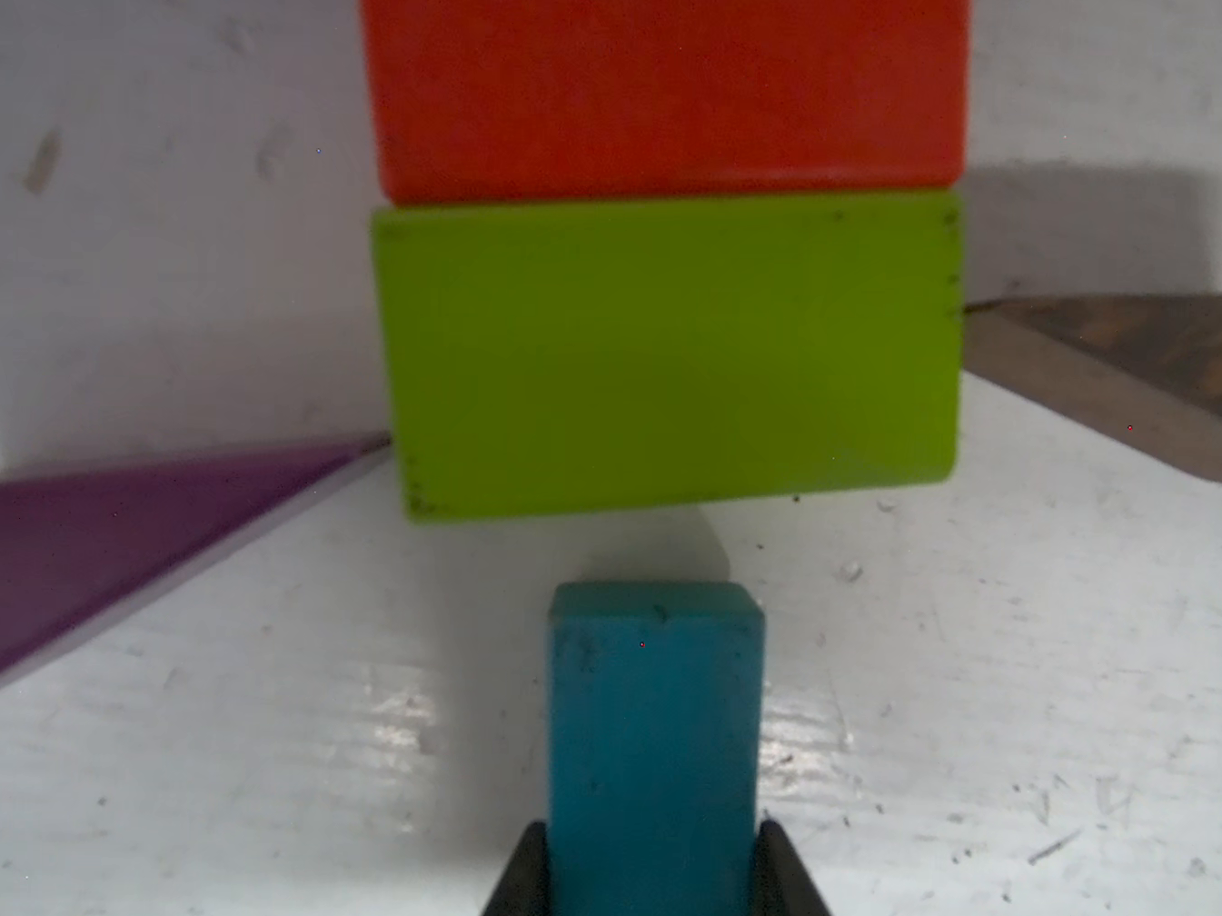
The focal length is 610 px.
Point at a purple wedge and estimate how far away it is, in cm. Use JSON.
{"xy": [15, 583], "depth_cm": 6.0}
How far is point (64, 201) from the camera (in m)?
0.08
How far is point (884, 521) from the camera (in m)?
0.10
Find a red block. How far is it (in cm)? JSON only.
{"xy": [667, 82], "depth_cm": 5.9}
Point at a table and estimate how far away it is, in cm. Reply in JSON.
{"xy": [158, 866], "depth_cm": 9.7}
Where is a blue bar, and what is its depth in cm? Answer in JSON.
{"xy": [653, 715], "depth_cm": 8.4}
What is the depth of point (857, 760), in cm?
10.7
